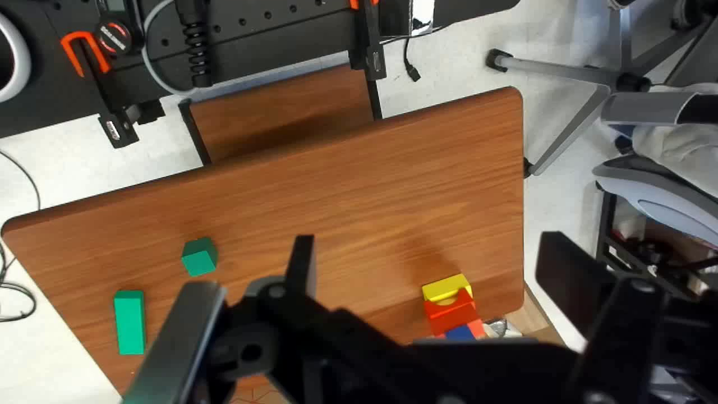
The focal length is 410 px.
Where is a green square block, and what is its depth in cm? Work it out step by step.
Pixel: (200, 250)
Edge pixels: (194, 240), (205, 273)
Apparent size = √((205 - 194)² + (273 - 240)²) = 35 px
Actual size ≈ 4.0 cm
Distance from the camera = focal length · actual size / apparent size = 410 · 4.0 / 35 = 46.9 cm
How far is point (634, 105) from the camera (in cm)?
77.0
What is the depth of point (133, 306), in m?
0.489
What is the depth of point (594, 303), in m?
0.121
